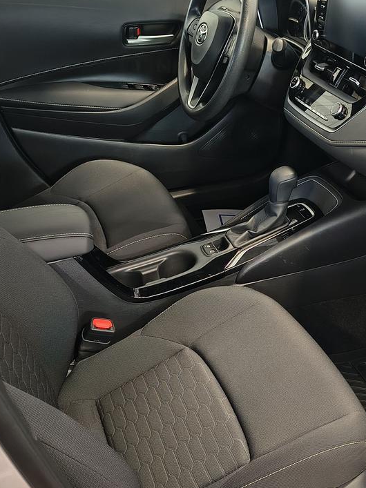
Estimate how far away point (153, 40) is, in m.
1.673
